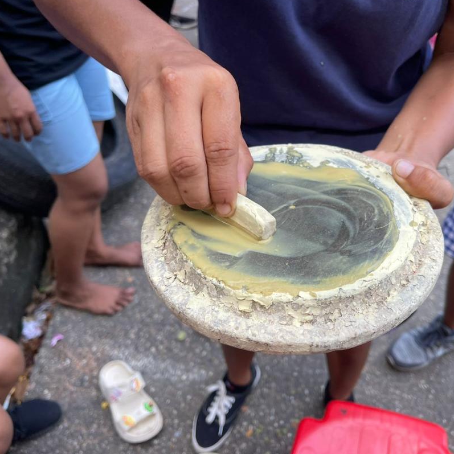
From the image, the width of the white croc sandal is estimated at 9 cm.
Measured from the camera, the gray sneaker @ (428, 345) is 141 cm away.
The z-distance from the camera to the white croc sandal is 128 cm.
